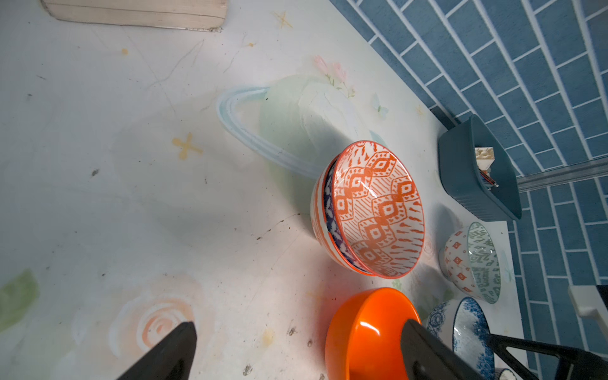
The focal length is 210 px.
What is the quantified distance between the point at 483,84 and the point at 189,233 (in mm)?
631

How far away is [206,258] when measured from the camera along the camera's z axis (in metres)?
0.175

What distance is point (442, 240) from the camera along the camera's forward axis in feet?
1.302

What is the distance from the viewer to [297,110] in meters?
0.264

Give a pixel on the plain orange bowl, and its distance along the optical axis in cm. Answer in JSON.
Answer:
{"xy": [365, 332], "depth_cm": 23.6}

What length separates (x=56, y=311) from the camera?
0.410 ft

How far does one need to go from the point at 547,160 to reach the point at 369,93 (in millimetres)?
659

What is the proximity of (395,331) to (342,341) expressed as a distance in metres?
0.087

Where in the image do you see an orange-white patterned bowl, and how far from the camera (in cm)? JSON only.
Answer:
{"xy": [378, 210], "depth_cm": 24.1}

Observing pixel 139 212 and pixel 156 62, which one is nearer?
pixel 139 212

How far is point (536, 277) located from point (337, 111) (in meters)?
0.721

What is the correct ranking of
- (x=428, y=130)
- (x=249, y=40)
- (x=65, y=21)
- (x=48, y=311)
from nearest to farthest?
(x=48, y=311) < (x=65, y=21) < (x=249, y=40) < (x=428, y=130)

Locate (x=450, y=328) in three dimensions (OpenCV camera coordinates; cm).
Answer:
(18.0, 13.8, 24.9)

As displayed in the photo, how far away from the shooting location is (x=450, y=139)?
46.1 cm

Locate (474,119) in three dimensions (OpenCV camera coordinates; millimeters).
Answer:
(393, -173, 472)

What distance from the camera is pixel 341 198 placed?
23.0 cm

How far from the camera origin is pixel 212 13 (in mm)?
201

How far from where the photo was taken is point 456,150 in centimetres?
43.7

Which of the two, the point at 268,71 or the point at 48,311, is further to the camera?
the point at 268,71
